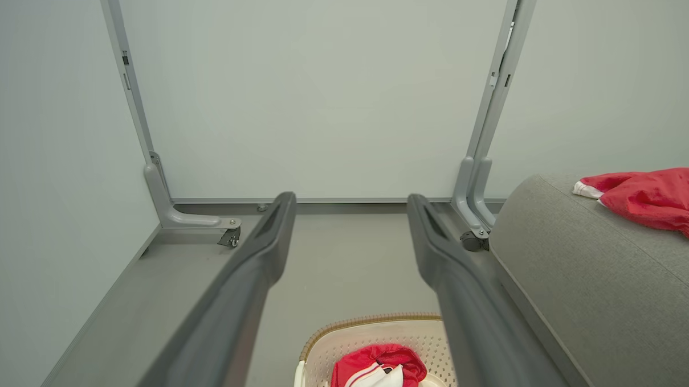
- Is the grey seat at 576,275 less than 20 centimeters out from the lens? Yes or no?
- no
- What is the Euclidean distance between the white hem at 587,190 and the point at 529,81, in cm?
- A straight line from the white hem at 587,190 to the point at 529,81 would be 45.9 centimeters long.
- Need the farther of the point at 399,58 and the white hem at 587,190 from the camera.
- Ranking the point at 399,58 and the white hem at 587,190 by depth, the farther comes out as the point at 399,58.
